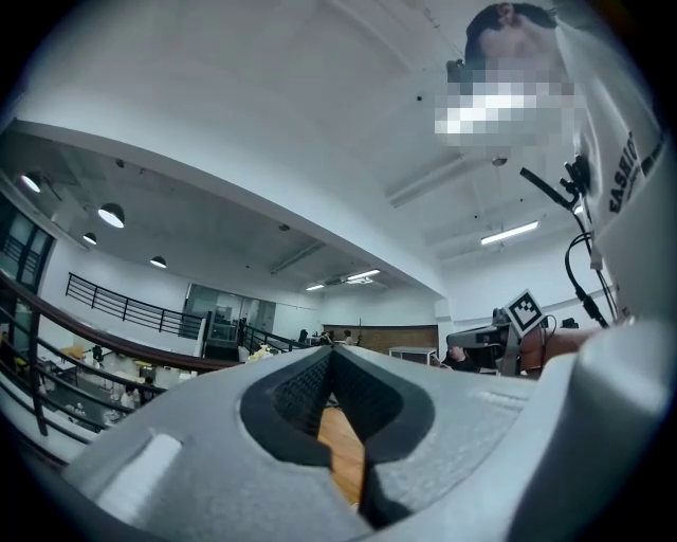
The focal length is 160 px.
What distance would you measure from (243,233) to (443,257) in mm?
5644

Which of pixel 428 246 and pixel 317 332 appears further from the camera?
pixel 317 332

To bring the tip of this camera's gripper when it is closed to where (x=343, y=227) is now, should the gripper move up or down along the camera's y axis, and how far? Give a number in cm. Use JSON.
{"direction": "up", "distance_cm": 49.0}

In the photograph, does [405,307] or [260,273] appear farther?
[260,273]

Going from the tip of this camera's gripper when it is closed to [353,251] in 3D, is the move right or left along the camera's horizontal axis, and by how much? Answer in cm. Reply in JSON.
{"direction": "right", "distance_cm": 21.8}

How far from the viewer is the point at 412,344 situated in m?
4.241

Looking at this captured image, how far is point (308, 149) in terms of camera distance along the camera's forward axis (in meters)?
1.606

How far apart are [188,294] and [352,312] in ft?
20.426

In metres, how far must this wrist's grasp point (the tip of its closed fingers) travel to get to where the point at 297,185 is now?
1.560

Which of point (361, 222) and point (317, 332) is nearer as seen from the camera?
point (361, 222)

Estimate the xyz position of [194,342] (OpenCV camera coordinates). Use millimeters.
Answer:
(-4046, 2145, 3484)

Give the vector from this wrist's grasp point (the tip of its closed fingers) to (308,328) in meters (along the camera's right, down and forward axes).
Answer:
(-1.079, 2.454, 6.237)

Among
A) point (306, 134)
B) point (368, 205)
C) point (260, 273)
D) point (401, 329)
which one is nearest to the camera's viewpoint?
point (306, 134)

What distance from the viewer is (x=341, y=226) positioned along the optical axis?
1626mm

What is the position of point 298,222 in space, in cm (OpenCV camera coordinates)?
(-31.6, -41.0, 138.1)

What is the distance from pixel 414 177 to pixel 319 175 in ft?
5.636

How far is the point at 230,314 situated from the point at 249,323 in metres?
0.873

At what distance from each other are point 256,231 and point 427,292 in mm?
4598

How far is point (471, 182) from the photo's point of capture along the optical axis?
6.736 feet

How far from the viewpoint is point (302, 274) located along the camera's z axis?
21.197 ft

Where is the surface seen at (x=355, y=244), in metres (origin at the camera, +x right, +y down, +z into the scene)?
(0.236, -0.266, 1.703)

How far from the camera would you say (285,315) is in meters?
5.973

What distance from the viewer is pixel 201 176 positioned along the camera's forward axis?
853 millimetres

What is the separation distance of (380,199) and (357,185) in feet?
1.825

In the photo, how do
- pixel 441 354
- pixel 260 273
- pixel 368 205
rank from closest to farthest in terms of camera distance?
pixel 368 205, pixel 441 354, pixel 260 273

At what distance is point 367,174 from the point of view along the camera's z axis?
2.328 meters

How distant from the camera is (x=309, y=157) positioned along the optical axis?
5.234 ft
